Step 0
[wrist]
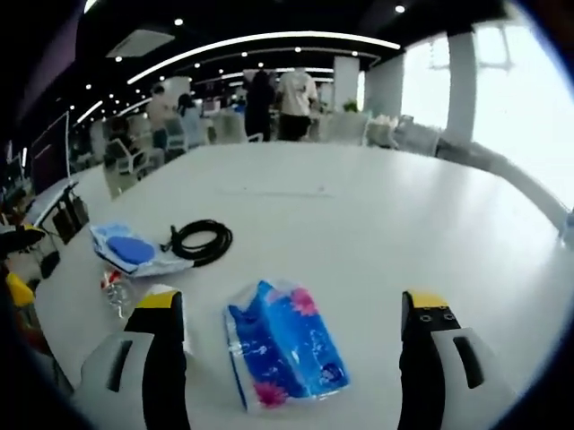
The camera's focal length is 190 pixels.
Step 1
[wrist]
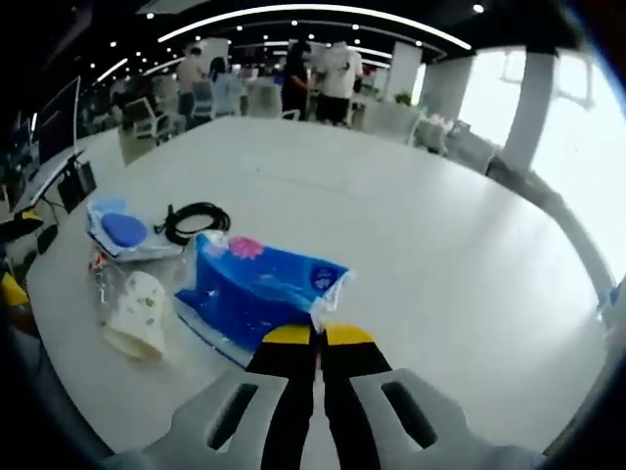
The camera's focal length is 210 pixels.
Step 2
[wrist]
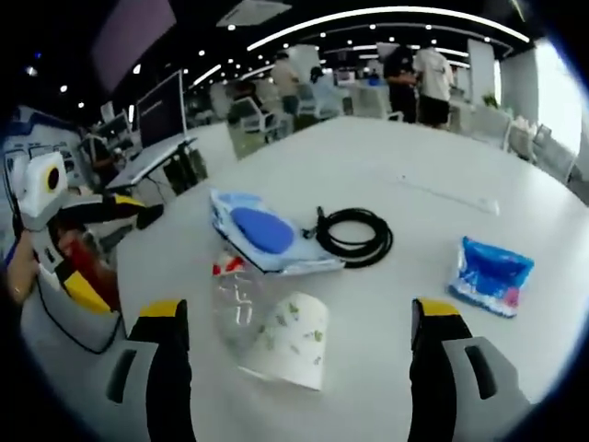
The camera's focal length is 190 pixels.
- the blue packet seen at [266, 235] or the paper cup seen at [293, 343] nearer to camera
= paper cup
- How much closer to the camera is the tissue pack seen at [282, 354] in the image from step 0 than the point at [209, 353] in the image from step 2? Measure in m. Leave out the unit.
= 0.031
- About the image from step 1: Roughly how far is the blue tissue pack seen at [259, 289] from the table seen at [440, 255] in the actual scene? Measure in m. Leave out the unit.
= 0.323
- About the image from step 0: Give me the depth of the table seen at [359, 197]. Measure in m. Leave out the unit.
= 0.443
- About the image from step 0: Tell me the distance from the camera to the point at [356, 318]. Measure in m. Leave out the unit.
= 0.189
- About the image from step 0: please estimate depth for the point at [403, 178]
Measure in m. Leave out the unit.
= 0.558
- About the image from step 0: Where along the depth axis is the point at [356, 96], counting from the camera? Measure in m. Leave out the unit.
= 4.481
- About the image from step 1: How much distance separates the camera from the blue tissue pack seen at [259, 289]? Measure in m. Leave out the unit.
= 0.116
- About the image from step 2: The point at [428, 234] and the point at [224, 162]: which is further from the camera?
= point at [224, 162]
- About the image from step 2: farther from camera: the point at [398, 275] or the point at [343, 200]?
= point at [343, 200]
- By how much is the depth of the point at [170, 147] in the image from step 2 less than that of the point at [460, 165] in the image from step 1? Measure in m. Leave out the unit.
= 0.366
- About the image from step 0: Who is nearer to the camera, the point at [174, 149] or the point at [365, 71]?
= point at [174, 149]
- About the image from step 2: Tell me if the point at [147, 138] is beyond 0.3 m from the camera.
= yes
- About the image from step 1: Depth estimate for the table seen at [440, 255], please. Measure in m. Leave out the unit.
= 0.318
